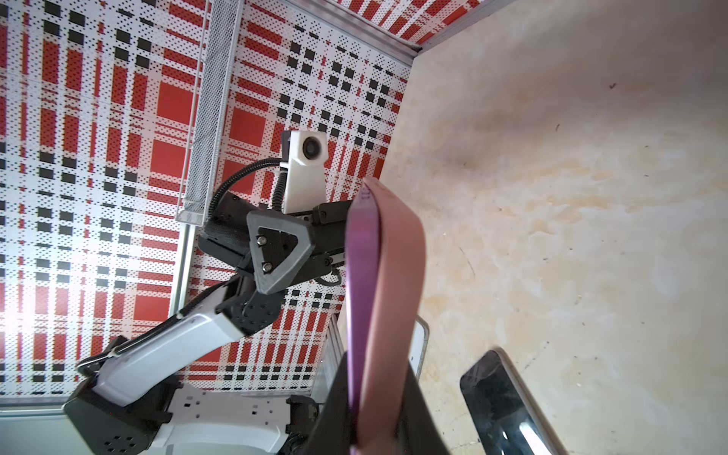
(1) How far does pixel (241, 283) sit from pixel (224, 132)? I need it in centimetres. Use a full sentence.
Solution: Measured point to point, pixel (224, 132) and pixel (241, 283) are 41.0cm apart.
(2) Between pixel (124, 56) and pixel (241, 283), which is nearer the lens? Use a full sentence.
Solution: In the depth comparison of pixel (241, 283) and pixel (124, 56), the closer one is pixel (241, 283).
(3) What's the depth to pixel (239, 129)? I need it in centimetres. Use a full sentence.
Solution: Relative to the camera, pixel (239, 129) sits at a depth of 60.2cm.
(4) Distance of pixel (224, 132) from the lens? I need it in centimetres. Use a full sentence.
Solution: Pixel (224, 132) sits 59.2cm from the camera.
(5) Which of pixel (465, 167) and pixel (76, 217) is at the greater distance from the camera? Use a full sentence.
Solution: Between pixel (465, 167) and pixel (76, 217), the greater distance from the camera belongs to pixel (76, 217).
